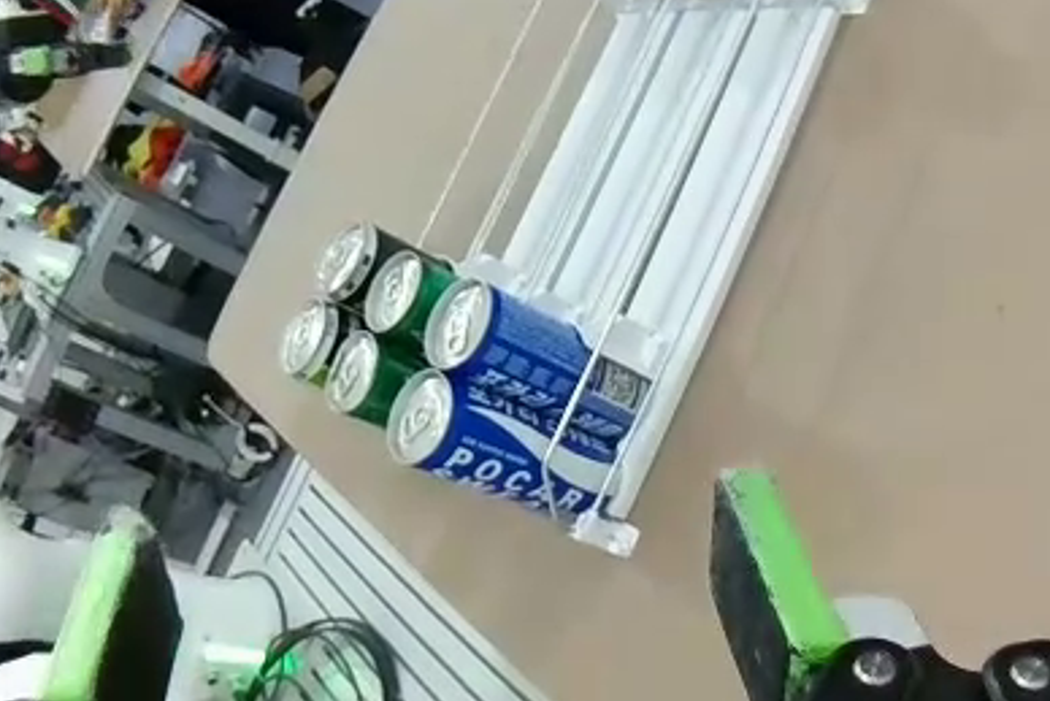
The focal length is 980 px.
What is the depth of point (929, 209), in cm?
49.5
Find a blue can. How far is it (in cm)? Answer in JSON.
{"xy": [483, 447], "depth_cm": 50.4}
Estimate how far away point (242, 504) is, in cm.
283.2
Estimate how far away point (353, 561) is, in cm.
99.0
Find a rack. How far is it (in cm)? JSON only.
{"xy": [631, 196], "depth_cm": 67.0}
